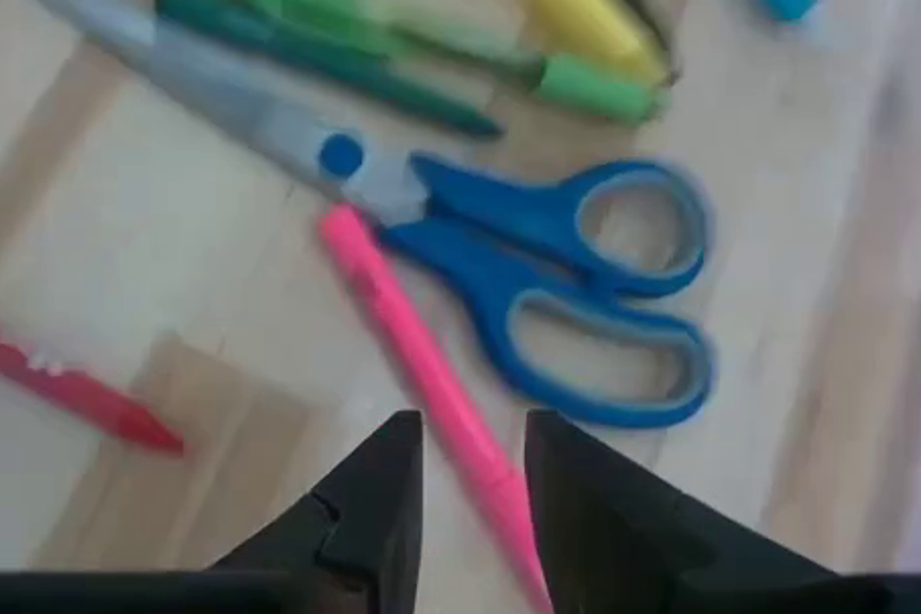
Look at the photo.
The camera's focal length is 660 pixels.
If the wrist camera rolled 180 degrees about its lens axis, on which side of the green pen @ (188, 5) would the pink pen @ (488, 474) appear, left or right?
Answer:
Left.
If someone behind the camera can't find the green pen @ (188, 5), should I say check to the right or left of the pink pen @ (488, 474)?
Answer:
Left.
